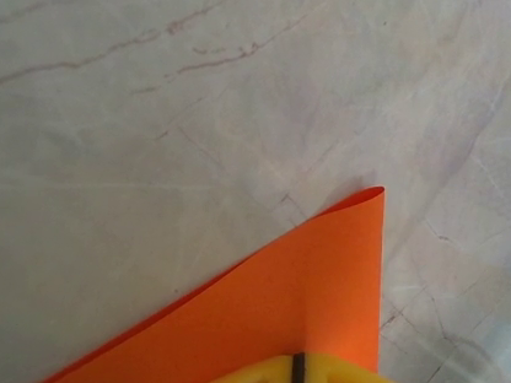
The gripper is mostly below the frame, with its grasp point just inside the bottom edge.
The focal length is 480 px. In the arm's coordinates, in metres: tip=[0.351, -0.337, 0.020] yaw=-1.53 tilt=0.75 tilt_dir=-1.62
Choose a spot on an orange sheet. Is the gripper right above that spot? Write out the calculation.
Orange sheet: at (304, 294)
Where the gripper would land: (289, 373)
Gap right in the picture ~ 0.001 m
Gap up in the picture ~ 0.022 m
Picture right, in the arm's axes = (cos(yaw), sin(yaw)) = (cos(-1.53), sin(-1.53)) = (0.041, -0.999)
Picture up, in the arm's axes = (-sin(yaw), cos(yaw)) = (0.999, 0.041)
Move = gap right * picture right + gap up * picture up = 0.001 * (0.041, -0.999) + 0.022 * (0.999, 0.041) = (0.022, 0.000) m
Goal = tip + move = (0.351, -0.337) + (0.022, 0.000) = (0.373, -0.337) m
Length of the move = sqrt(0.022**2 + 0.000**2) = 0.022 m
Lined up (within 0.02 m)? 0.022 >= 0.02, so no
